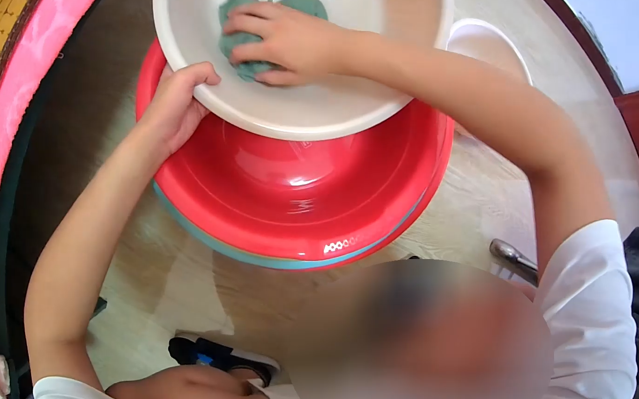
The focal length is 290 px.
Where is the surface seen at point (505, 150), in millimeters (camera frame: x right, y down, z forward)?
(181, -43, 229)

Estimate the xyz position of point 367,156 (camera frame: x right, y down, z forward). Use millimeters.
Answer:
(84, -74, 482)

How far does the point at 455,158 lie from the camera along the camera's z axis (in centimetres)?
68.9

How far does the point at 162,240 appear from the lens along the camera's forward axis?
619mm

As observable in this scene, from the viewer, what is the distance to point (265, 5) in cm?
28.0

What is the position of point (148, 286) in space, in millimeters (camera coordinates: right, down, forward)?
(-417, 227, 589)

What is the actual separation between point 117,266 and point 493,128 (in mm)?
798

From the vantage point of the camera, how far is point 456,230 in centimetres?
70.2

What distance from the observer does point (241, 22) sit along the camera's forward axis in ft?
0.941

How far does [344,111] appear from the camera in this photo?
1.281 ft

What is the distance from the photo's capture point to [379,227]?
1.141 feet

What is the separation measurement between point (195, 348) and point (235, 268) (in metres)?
0.237

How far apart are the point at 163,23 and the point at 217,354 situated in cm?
68.7

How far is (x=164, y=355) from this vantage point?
1.885 feet

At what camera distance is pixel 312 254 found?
1.085 ft
